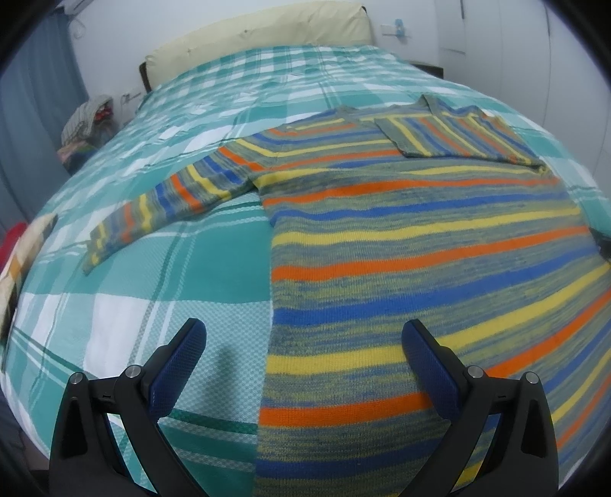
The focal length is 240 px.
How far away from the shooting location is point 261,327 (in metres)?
0.123

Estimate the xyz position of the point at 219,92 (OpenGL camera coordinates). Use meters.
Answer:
(-0.358, 0.697, -0.812)

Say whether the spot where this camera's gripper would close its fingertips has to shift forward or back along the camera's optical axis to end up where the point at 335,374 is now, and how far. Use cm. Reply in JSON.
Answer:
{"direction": "back", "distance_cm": 3.4}

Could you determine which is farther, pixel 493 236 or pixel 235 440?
pixel 493 236

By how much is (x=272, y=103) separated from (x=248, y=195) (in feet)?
1.023

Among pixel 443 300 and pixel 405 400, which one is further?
pixel 443 300

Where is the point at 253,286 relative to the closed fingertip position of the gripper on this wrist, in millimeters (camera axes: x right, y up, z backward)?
(-29, 13, -11)

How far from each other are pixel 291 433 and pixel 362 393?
1.43 inches

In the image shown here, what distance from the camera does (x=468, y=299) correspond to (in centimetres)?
10.4

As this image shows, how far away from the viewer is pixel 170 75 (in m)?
1.084

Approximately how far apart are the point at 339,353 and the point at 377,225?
3.43 inches

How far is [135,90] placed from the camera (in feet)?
3.987

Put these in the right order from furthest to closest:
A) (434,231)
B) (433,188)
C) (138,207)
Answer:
(138,207) > (433,188) > (434,231)

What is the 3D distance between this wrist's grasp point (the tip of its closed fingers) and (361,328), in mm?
37

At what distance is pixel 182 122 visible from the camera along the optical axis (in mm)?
502

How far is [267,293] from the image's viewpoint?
0.138 meters

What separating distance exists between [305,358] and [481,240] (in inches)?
5.39

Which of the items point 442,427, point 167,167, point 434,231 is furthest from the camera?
point 167,167

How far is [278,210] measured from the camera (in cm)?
17.2

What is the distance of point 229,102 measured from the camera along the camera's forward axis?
56.2 cm

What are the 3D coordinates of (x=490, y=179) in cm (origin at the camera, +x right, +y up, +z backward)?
(18.4, 7.1, -16.6)

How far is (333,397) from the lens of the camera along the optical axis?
0.090 m

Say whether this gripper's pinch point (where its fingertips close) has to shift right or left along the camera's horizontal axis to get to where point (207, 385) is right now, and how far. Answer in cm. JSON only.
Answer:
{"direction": "left", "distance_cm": 5.0}

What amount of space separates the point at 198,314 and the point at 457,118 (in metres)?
0.410

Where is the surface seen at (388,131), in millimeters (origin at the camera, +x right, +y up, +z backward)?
(106, 146, -245)

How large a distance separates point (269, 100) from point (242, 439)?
53.8cm

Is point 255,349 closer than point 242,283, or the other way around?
point 255,349
